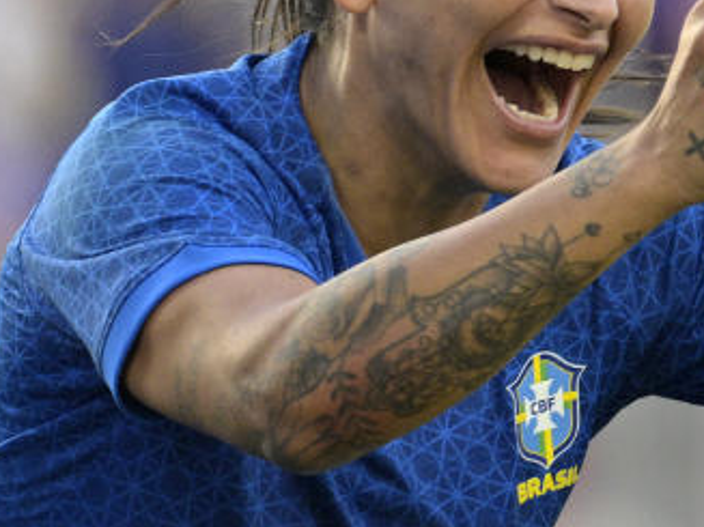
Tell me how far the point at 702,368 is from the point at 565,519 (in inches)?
342

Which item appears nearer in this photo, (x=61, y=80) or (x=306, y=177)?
(x=306, y=177)

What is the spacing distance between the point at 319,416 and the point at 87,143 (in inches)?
41.9

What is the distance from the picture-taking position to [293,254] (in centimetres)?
717

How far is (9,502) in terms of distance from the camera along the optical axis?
7984 millimetres

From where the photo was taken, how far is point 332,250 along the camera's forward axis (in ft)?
26.4

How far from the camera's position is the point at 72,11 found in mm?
18661

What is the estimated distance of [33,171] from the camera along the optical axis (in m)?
18.2

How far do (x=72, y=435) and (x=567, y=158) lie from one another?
123cm

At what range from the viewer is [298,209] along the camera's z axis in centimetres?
798

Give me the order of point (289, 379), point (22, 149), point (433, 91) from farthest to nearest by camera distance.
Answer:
point (22, 149) > point (433, 91) > point (289, 379)

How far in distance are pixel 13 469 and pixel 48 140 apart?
33.7 feet

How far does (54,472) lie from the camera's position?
7904mm

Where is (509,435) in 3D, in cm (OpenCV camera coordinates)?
(22, 24, 830)

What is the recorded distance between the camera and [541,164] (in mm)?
8026

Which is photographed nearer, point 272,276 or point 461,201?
point 272,276

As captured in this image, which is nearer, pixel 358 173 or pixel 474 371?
pixel 474 371

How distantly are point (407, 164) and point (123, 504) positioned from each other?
28.7 inches

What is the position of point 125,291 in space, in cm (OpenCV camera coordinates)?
(-27, 3, 704)

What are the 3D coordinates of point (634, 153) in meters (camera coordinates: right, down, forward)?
(0.32, -0.12, 6.69)

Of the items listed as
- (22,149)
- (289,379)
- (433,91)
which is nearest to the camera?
(289,379)

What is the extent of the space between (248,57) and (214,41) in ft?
25.7

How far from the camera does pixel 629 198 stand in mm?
6641
